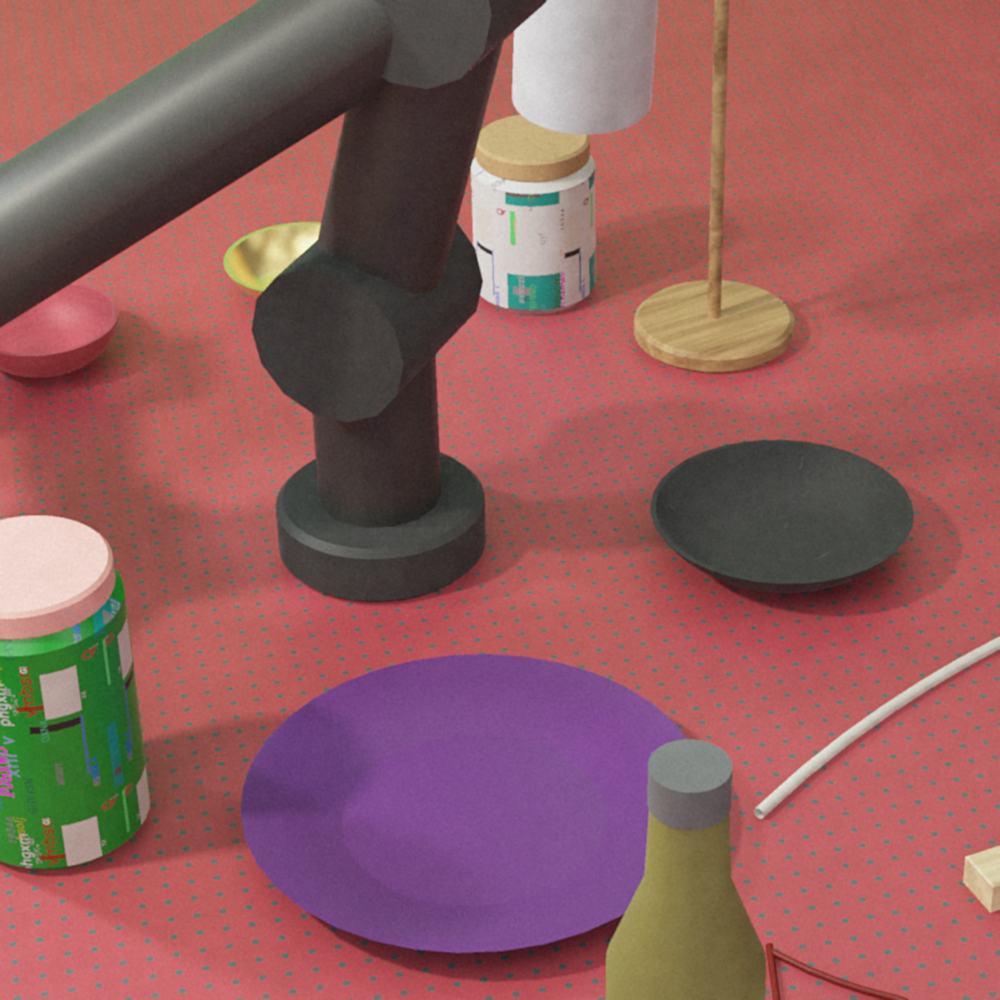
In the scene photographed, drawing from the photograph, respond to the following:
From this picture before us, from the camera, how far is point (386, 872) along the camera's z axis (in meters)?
1.23

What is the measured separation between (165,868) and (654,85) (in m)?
0.92

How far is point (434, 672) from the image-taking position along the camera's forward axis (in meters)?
1.34

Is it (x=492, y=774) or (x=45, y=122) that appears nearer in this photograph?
(x=492, y=774)

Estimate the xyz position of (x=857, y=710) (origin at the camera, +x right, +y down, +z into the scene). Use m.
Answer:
(0.181, 0.106, 1.334)

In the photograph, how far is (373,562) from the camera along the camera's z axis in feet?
4.61

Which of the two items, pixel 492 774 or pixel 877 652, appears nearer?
pixel 492 774

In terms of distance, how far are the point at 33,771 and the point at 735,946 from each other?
0.39m

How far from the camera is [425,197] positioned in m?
1.30

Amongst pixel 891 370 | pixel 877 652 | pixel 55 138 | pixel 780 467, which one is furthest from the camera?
pixel 891 370

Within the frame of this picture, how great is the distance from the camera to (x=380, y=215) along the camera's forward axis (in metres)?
1.31

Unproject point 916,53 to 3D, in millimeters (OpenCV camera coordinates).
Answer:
(318, -341, 2015)

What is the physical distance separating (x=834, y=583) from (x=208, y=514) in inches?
14.21

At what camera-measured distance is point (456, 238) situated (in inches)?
54.59

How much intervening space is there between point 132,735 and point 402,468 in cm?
24.3

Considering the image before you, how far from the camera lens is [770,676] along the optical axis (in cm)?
136.0

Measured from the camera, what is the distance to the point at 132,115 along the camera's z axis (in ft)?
4.09
